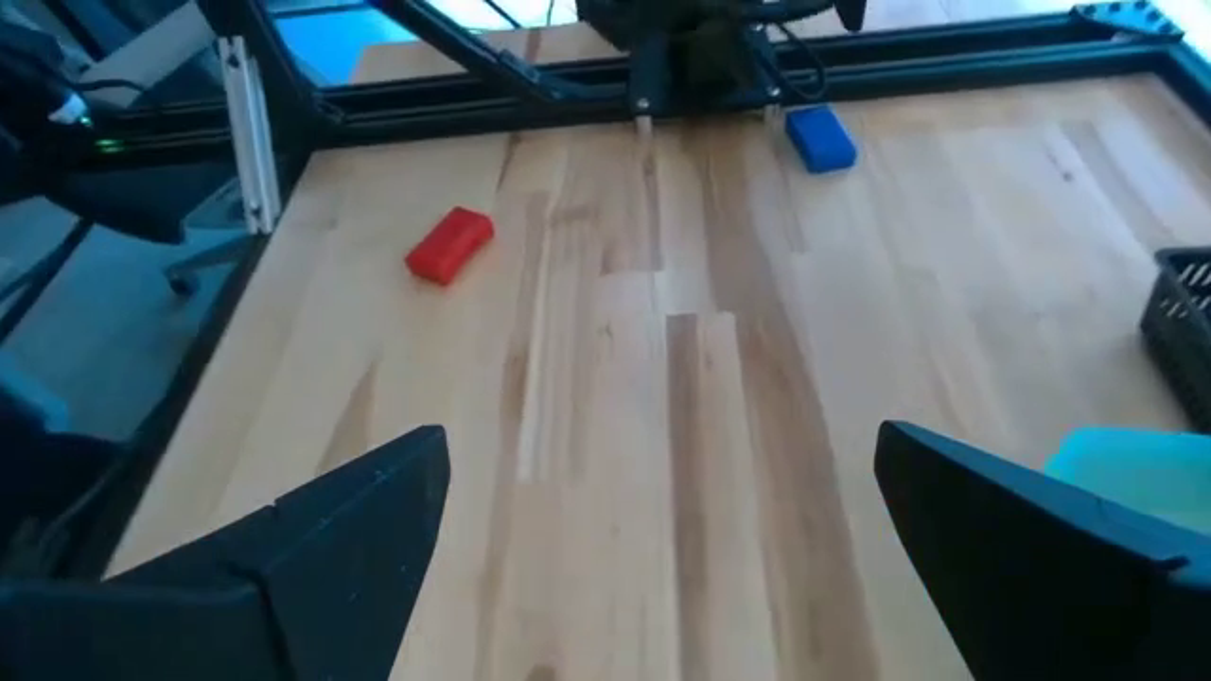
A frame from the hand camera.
When the blue block at x=820, y=139 and the bare wooden table are compared by camera distance, the farther is the blue block.
Along the camera's viewing axis, the red block at x=451, y=246 is 17.3 inches out.
From the lens, the teal tray is about 10.2 inches away.
Judging from the image, the red block at x=451, y=246 is about 2.6 inches long.
